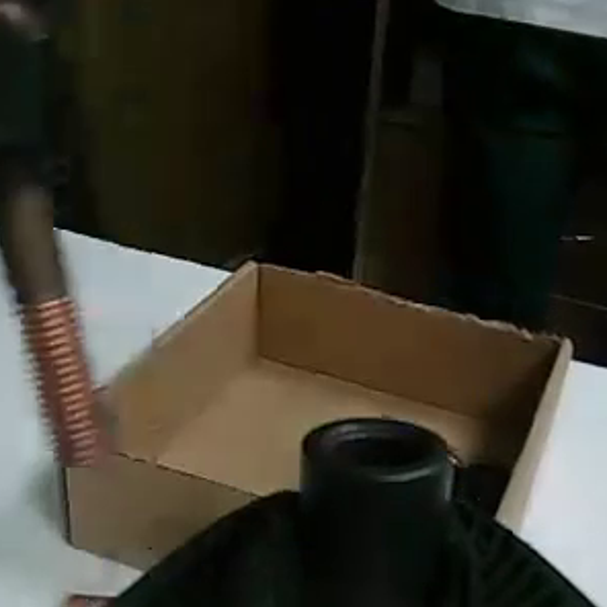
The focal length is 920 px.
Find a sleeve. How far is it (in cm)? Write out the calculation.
Location: (372, 601)
Opposite edges: (300, 568), (447, 576)
Span in pixels = sqrt((447 - 300)**2 + (576 - 568)**2) = 147 px
True span ~ 2.1 cm
Depth = focal length * true span / span in pixels = 920 * 2.1 / 147 = 13.1 cm
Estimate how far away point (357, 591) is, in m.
0.13
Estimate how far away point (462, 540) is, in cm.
12.8
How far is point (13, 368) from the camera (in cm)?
44.2
